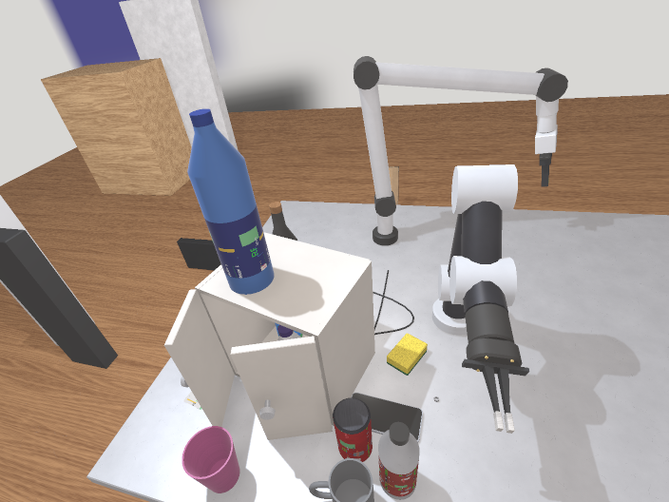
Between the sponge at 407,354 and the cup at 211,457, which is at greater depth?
the sponge

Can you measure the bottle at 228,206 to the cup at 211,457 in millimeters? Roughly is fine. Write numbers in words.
four hundred eighty-eight millimetres

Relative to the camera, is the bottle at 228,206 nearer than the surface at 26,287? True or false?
true

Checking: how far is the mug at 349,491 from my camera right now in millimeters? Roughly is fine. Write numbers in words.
six hundred thirty-two millimetres

